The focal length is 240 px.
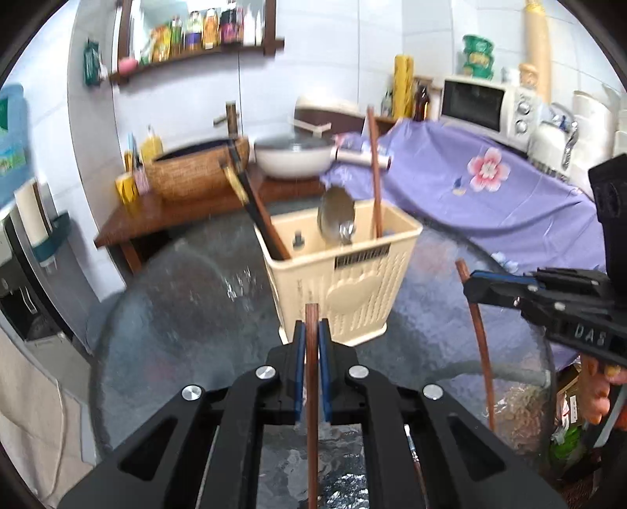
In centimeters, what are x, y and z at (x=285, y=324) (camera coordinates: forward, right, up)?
(22.5, -2.7, -5.7)

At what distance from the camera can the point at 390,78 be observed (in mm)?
994

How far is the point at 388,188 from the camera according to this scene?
29.43 inches

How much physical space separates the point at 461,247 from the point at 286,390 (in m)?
0.523

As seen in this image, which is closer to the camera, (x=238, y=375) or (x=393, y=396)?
(x=393, y=396)

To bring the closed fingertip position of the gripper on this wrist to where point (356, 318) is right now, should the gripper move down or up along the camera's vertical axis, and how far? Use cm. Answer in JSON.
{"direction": "down", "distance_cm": 2.4}

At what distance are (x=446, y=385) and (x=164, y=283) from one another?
0.482 meters

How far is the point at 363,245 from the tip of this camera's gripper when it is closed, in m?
0.086

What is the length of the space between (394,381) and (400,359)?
33 millimetres

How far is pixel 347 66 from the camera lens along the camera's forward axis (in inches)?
35.32

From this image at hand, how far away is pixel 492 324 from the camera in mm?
297

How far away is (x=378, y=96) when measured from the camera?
1.051m

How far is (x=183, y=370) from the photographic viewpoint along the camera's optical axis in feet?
0.845

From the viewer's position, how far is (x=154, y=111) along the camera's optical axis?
28.30 inches

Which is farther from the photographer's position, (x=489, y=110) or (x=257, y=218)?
(x=489, y=110)

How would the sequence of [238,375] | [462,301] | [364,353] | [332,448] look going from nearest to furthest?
1. [332,448]
2. [238,375]
3. [364,353]
4. [462,301]

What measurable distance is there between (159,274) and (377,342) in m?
0.413

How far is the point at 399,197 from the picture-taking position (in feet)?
2.394

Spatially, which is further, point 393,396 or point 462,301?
point 462,301

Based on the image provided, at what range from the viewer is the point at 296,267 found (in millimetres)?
176

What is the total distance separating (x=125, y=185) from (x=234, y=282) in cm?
77.6

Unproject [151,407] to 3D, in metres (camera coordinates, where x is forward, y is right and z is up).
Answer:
(0.208, -0.201, -0.176)

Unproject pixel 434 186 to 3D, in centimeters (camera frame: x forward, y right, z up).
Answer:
(72.7, 42.1, 27.4)

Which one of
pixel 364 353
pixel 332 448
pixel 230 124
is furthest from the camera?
pixel 230 124

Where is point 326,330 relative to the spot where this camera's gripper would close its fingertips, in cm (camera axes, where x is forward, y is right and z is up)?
(-2.0, 0.6, 0.4)

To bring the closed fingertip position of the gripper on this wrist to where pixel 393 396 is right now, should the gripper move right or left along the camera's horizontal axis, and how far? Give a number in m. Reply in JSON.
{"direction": "right", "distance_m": 0.026}

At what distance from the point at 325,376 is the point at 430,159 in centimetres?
96.9
